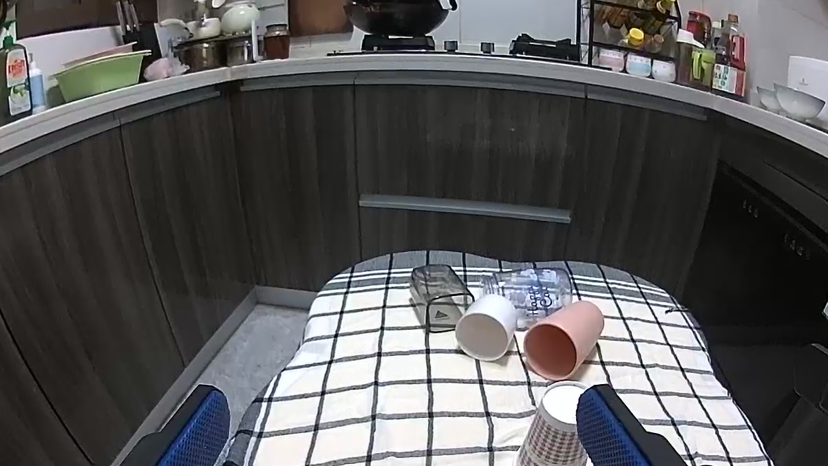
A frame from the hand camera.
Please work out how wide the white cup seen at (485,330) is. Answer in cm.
Roughly 6.4 cm.
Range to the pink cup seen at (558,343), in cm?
The depth is 48.2 cm.
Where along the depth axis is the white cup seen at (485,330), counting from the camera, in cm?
That's 48.9 cm.
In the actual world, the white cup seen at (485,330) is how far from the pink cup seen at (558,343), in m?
Somewhere around 0.092 m.
